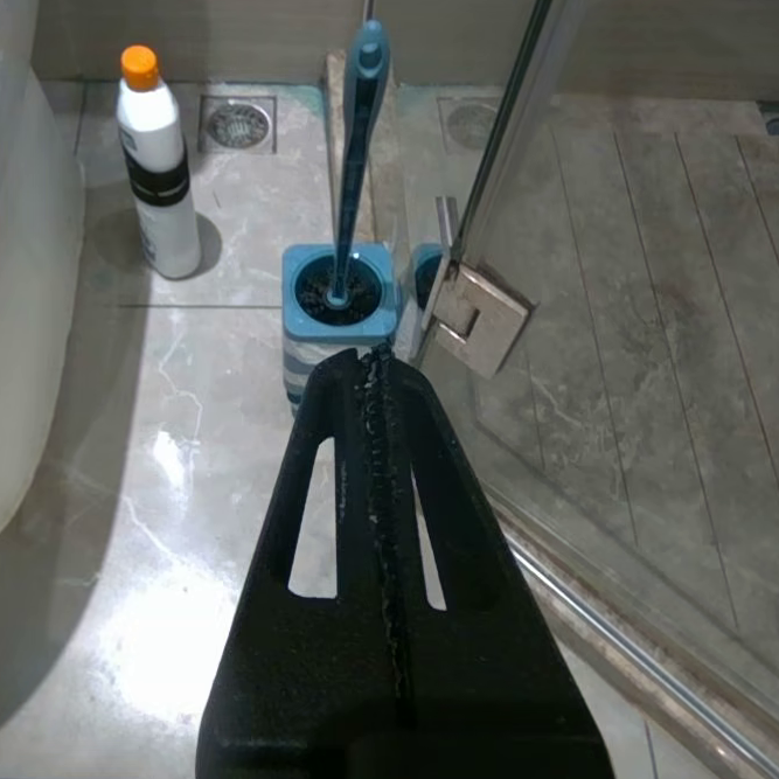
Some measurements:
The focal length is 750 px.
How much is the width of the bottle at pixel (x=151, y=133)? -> Approx. 5.5 cm
